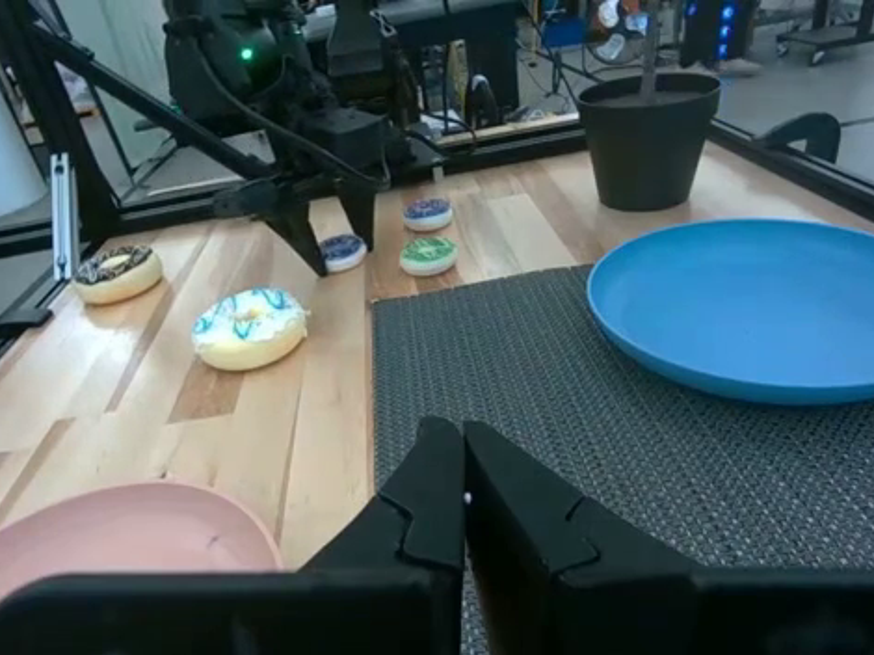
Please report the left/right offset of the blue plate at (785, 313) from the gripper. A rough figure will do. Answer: right by 0.23 m
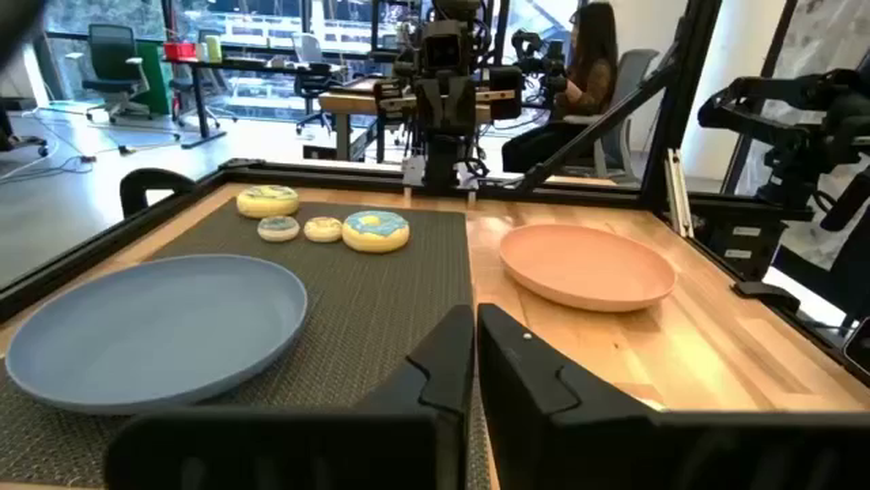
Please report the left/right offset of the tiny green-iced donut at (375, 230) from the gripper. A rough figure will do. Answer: left by 0.08 m
